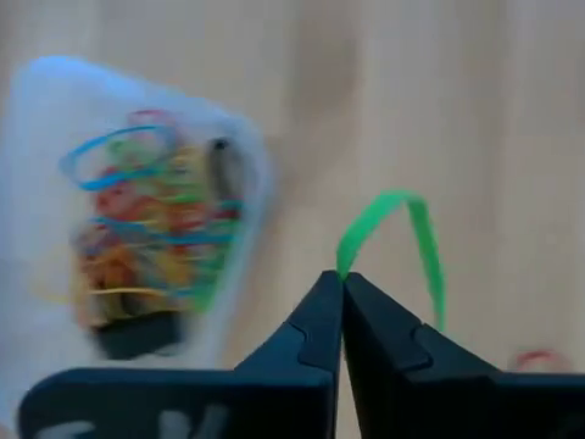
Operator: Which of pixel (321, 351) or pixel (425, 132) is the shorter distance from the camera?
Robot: Pixel (321, 351).
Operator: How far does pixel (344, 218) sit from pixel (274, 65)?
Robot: 4 in.
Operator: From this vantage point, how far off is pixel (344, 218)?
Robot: 10 in.
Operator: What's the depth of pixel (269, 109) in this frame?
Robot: 10 in.
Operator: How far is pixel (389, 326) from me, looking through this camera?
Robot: 3 in.
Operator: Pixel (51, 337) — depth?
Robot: 12 in.
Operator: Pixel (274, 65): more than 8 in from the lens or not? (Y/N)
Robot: Y.
